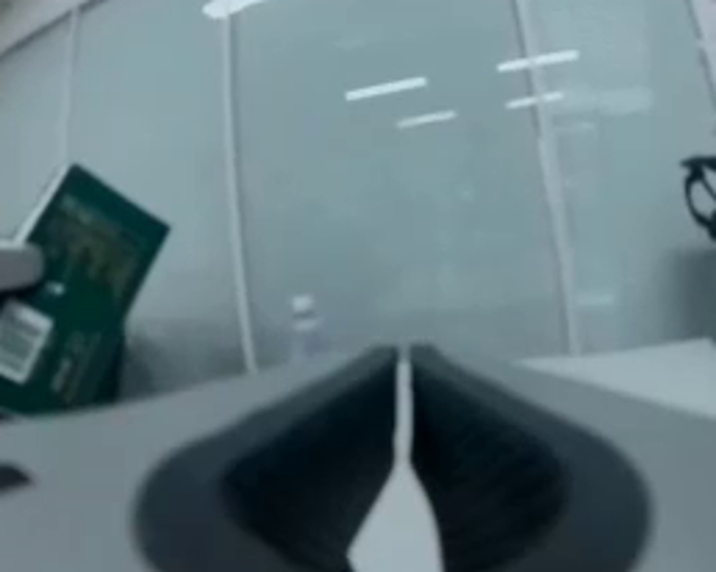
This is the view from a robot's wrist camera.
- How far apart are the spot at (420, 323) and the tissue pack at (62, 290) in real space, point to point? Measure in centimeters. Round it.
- Roughly 115 centimeters.
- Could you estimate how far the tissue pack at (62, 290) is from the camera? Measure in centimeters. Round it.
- I'd estimate 23 centimeters.
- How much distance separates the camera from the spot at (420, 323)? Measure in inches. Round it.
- 52 inches.
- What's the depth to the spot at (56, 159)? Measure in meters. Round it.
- Depth: 1.95 meters.
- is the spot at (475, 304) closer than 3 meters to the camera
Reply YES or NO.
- YES
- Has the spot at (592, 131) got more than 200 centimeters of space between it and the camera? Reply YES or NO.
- NO
